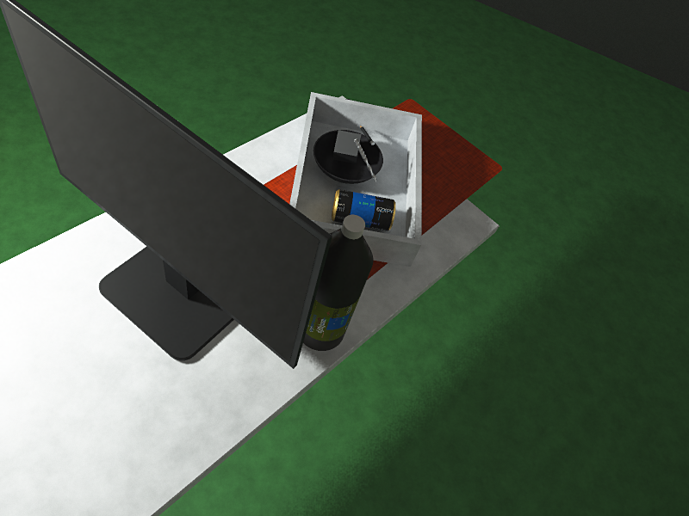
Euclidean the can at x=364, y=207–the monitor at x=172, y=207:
44 centimetres
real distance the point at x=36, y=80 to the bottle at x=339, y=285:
51 centimetres
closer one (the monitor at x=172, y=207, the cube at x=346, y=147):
the monitor
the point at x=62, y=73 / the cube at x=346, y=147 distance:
60 centimetres
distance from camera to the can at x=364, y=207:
107 centimetres
